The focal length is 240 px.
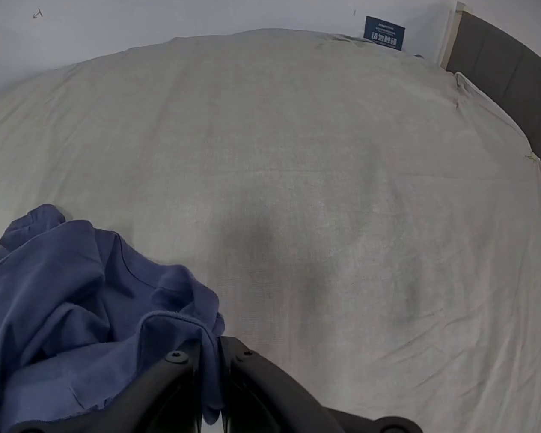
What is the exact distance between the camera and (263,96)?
13.53 inches

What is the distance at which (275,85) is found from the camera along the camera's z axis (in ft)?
1.214

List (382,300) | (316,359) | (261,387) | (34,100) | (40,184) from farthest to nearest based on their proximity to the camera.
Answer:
(34,100)
(40,184)
(382,300)
(316,359)
(261,387)

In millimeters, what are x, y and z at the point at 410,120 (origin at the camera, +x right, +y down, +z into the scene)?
(241, -160, 355)

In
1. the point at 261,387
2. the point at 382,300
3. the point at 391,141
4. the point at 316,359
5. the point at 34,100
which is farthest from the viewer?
the point at 34,100

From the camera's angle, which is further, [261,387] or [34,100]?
[34,100]

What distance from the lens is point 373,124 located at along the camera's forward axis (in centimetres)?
32.7

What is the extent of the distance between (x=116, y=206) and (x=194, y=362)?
0.189 m

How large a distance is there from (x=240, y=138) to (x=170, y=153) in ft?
0.271

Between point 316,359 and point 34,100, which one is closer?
point 316,359

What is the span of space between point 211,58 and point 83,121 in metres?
0.306

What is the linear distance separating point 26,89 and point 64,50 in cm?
24.2

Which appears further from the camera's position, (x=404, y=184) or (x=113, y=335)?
(x=404, y=184)

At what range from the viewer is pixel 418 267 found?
0.202 meters

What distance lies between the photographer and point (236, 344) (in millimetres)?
91

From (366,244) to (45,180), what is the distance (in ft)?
1.227

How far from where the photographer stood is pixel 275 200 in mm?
226

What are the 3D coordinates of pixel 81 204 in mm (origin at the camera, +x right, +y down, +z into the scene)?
(-194, -16, 199)

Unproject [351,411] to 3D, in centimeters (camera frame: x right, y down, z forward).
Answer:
(6.6, 13.3, 13.2)

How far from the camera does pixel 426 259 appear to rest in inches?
8.19

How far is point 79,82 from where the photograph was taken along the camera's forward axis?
414 millimetres

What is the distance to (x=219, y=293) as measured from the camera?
0.558 ft

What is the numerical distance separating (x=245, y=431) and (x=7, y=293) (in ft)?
0.514
